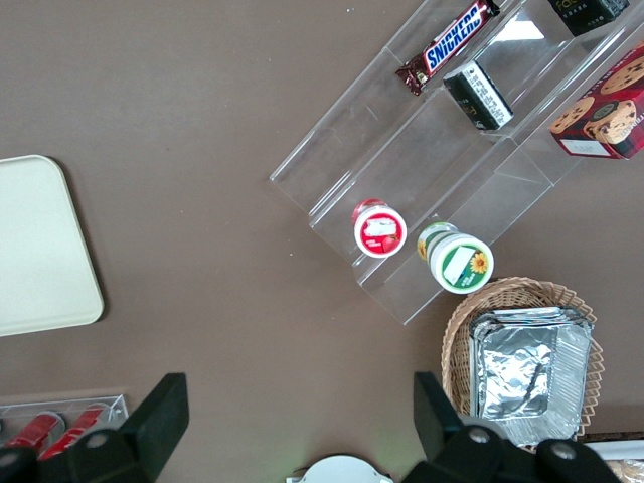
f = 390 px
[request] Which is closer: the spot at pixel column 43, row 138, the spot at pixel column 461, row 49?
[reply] The spot at pixel column 461, row 49.
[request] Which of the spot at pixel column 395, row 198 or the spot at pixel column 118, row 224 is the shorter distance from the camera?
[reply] The spot at pixel column 395, row 198.
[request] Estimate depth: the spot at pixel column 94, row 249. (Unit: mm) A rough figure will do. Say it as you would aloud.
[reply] Five hundred ninety millimetres.
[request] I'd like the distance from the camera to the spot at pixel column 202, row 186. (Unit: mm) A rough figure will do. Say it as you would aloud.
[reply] Five hundred sixty-seven millimetres.
